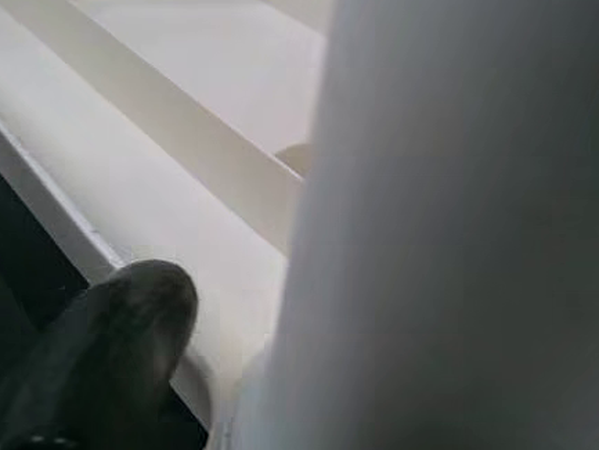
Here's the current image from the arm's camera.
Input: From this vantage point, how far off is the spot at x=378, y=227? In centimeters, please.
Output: 6.4
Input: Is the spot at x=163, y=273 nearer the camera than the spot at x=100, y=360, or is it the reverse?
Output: spot at x=100, y=360
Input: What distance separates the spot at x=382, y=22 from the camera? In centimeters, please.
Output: 7.2
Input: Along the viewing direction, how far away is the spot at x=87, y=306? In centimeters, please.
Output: 8.4
